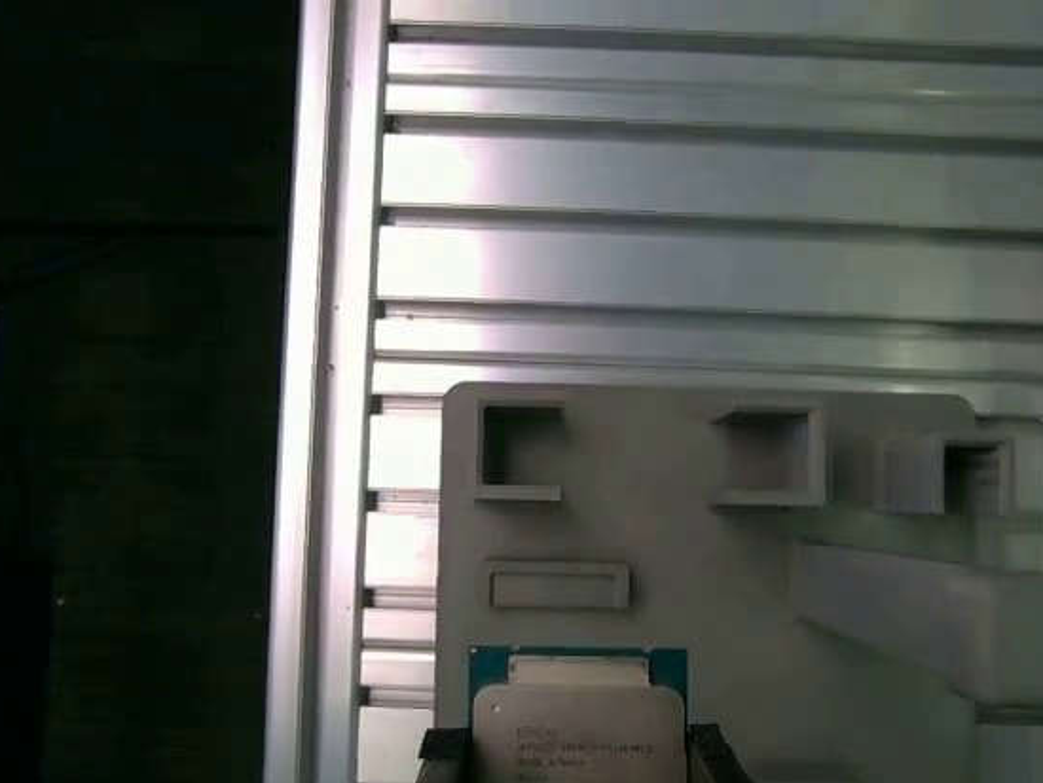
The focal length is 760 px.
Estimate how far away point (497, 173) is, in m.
0.318
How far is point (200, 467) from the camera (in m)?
1.157
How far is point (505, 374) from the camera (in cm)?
31.5
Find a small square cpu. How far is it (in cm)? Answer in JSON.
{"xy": [579, 730], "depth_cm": 15.0}
